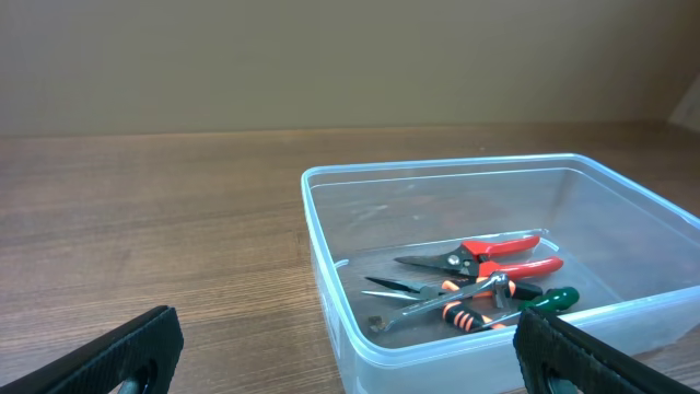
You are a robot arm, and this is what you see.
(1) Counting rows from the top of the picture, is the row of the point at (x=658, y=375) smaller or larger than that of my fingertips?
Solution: The row number is larger for the point at (x=658, y=375).
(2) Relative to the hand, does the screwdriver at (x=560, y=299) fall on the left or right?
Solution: right
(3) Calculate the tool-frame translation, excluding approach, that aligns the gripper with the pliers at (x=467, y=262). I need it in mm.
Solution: Shift 118 mm right and 142 mm down.
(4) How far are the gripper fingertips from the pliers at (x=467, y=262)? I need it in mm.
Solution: Something like 289 mm.
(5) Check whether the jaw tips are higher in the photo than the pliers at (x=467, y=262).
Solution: No.
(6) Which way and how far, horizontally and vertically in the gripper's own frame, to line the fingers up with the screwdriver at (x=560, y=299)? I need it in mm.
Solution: You'd move 184 mm right and 142 mm down.
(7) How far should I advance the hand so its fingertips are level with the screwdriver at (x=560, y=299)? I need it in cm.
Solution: Approx. 16.7 cm.
